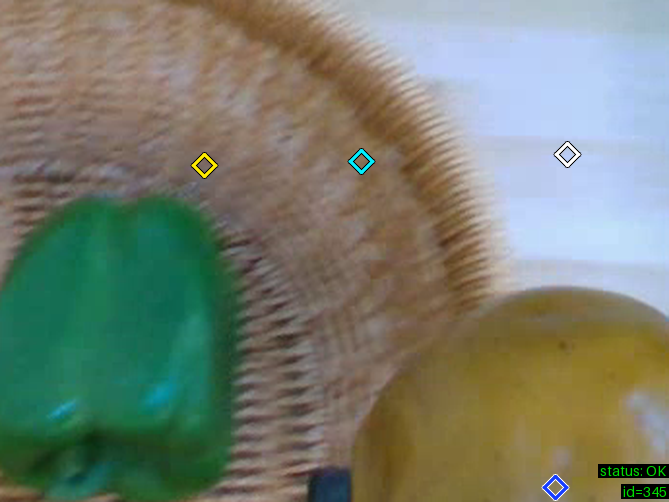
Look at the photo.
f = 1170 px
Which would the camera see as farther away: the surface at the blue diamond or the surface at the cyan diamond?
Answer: the surface at the cyan diamond
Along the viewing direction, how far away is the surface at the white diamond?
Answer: about 43.2 cm
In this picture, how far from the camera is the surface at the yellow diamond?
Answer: about 39.7 cm
